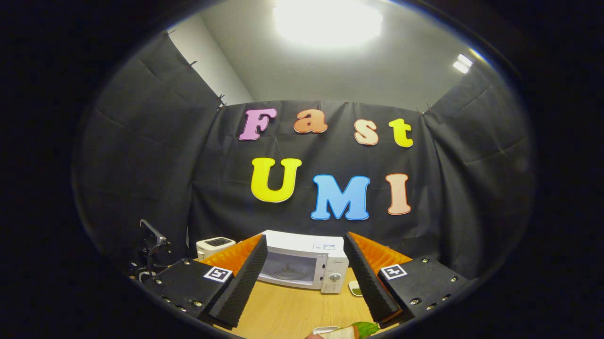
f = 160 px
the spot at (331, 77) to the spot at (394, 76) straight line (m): 0.95
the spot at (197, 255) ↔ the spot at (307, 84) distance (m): 2.88
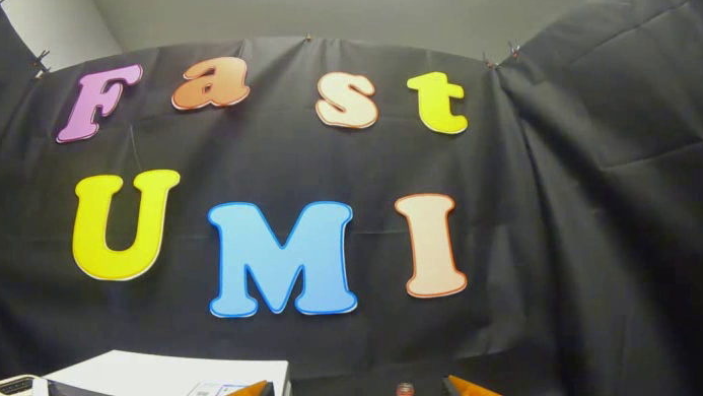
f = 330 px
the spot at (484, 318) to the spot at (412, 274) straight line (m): 0.24
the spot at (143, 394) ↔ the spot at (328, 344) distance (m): 0.45
